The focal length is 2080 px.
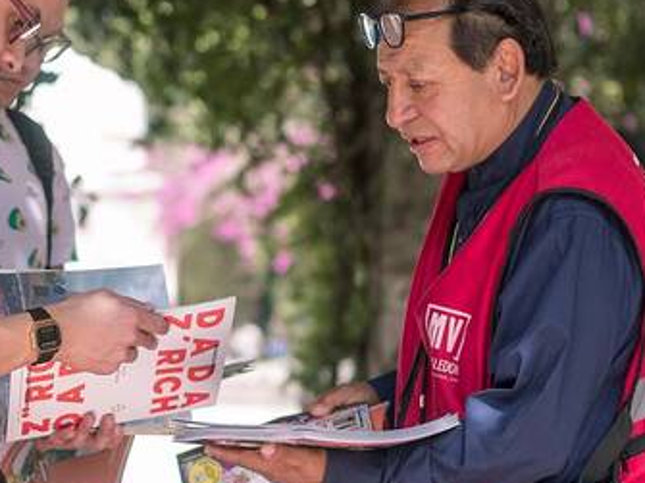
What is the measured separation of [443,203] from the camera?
10.5ft

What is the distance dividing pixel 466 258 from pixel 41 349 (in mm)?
644

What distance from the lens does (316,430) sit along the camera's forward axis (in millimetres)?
2839

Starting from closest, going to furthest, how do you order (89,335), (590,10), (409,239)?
(89,335)
(409,239)
(590,10)

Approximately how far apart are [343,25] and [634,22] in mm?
2880

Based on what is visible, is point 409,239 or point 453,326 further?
point 409,239

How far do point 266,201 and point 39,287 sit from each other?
12505 mm

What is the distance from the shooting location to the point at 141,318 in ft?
9.13

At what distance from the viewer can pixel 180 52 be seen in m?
9.63

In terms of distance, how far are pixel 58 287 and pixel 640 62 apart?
9037mm

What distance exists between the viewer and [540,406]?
276 centimetres

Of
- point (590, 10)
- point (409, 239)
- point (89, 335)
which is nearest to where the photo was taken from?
point (89, 335)

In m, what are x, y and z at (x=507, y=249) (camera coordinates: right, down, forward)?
(0.26, 0.01, 2.88)

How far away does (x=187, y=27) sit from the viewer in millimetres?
9274

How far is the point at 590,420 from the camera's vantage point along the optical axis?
2857 mm

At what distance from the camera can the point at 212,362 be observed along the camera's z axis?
10.4 ft

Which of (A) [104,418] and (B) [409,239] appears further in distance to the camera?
(B) [409,239]

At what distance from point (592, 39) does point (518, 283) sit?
9.38 m

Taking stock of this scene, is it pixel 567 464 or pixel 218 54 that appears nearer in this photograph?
pixel 567 464

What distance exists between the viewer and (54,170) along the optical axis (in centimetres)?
404

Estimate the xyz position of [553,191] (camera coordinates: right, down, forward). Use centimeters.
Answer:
(32, -7, 285)

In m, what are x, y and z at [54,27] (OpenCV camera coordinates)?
(-0.36, -0.29, 2.80)

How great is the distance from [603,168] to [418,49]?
1.11 feet
